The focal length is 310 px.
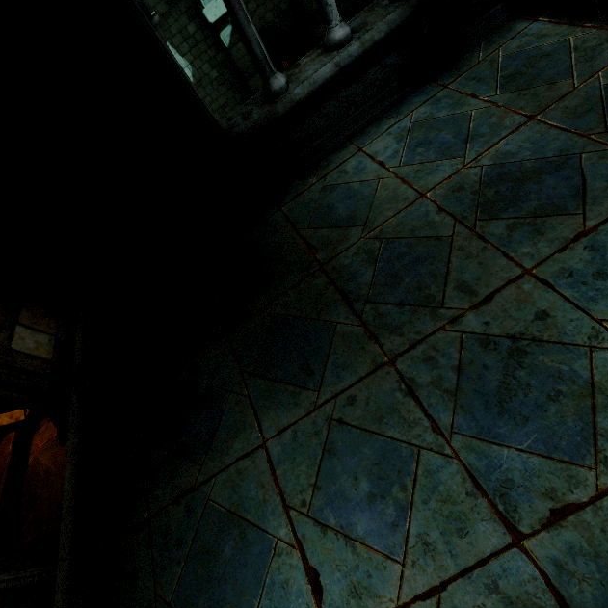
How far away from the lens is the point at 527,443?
205 centimetres

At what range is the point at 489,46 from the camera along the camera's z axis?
411 centimetres

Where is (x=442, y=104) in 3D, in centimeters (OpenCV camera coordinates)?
(180, -258, 397)

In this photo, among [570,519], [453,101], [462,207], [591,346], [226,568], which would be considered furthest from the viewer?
[453,101]

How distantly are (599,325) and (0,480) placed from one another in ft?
18.6

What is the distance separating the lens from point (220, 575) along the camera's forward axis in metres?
2.47

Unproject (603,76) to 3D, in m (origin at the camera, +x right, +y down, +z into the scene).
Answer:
(3.08, -2.33, 3.14)

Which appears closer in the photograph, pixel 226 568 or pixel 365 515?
pixel 365 515

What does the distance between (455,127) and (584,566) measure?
4.09m

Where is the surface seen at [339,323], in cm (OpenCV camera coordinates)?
(36, 19, 309)

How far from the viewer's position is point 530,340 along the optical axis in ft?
7.60

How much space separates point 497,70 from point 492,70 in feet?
0.20

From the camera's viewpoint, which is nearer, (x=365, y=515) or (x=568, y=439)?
(x=568, y=439)

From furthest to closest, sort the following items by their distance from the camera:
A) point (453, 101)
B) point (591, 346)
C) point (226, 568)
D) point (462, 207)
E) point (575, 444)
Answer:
point (453, 101) → point (462, 207) → point (226, 568) → point (591, 346) → point (575, 444)

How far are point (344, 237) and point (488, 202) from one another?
1.48 meters

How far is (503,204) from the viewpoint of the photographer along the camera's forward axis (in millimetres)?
2940

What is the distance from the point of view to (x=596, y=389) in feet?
6.64

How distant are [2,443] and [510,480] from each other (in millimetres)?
5091

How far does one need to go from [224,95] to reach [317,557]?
15.7m

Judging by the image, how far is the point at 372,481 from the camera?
233cm

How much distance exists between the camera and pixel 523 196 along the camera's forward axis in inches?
114

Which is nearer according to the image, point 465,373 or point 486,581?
point 486,581

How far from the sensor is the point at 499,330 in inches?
96.1
